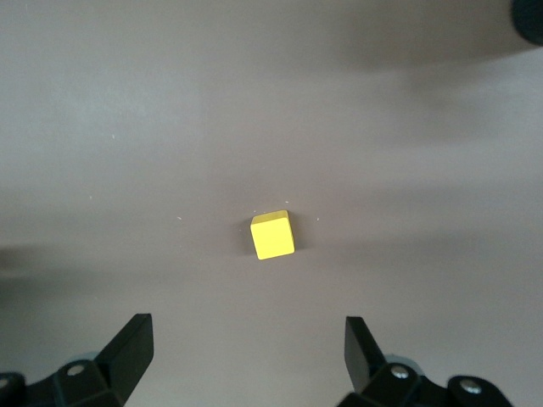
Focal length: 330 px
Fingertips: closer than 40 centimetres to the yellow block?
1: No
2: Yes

2

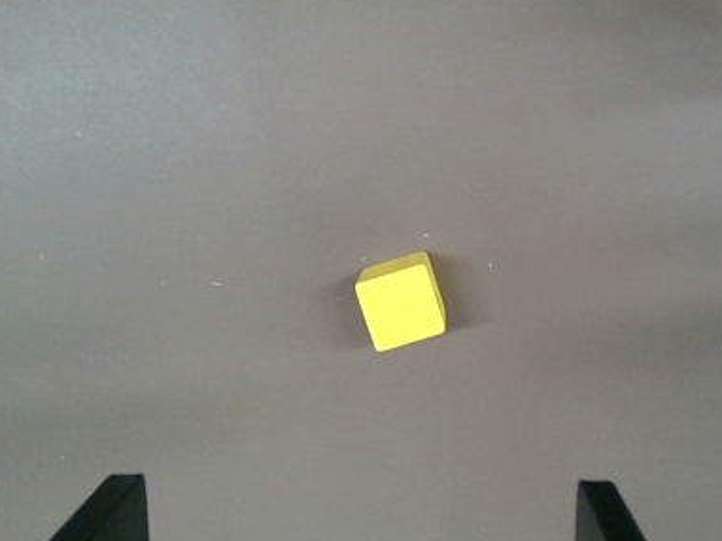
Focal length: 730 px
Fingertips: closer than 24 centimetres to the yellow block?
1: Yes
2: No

2

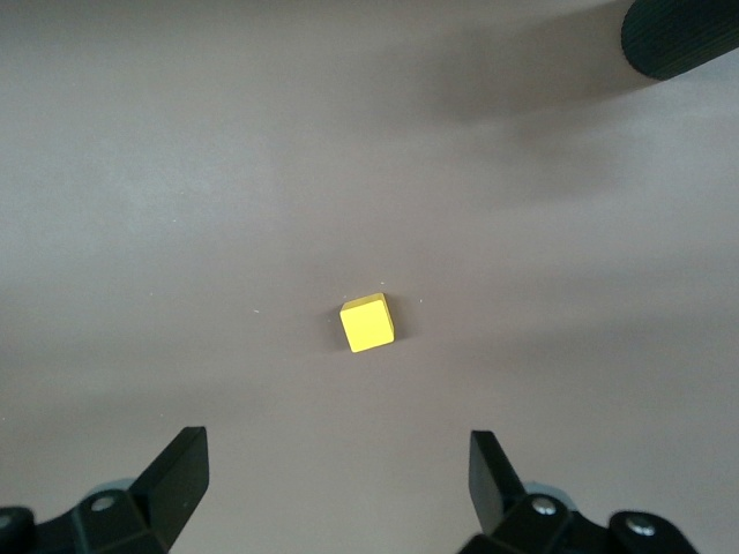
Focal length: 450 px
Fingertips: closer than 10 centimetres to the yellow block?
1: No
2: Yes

1

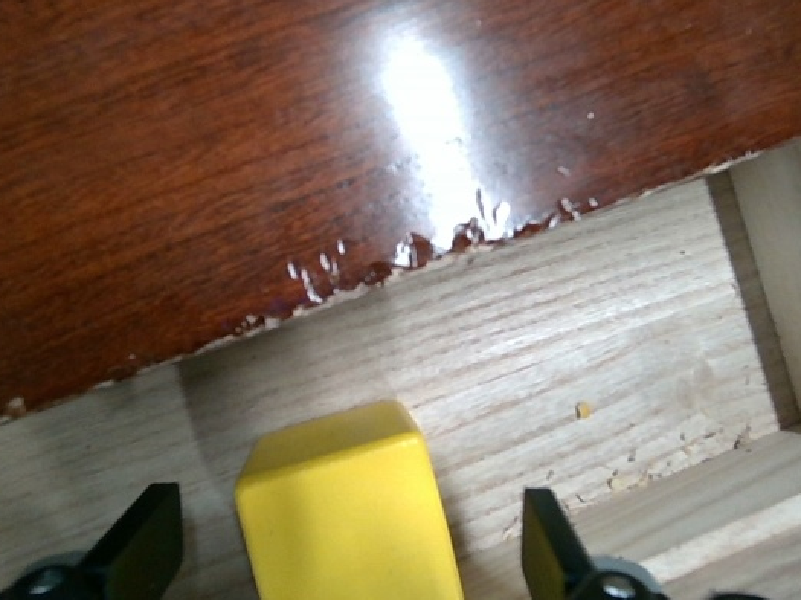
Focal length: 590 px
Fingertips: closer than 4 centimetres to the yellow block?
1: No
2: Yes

2

